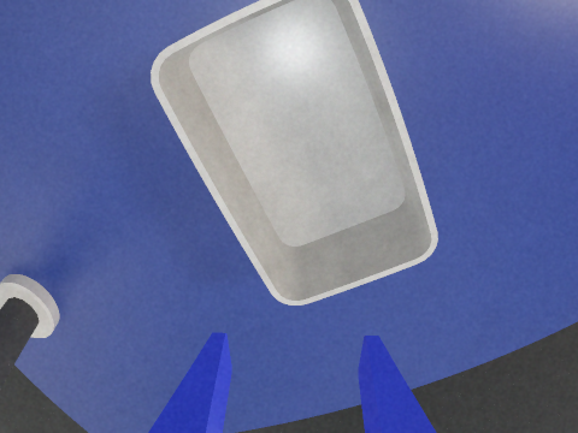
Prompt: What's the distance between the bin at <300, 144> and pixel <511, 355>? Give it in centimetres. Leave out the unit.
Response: 199.1

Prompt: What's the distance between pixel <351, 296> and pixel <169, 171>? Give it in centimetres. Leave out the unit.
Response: 22.0

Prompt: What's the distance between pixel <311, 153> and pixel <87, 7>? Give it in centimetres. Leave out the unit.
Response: 22.8

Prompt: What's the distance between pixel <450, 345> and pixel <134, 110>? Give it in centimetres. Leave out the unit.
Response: 43.6

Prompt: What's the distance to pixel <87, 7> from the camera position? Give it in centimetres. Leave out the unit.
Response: 26.6

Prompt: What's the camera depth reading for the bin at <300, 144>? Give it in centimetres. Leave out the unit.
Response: 32.3

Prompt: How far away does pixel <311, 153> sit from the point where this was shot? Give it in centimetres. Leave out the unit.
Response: 32.7

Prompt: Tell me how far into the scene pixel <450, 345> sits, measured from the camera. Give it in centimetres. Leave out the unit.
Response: 44.6

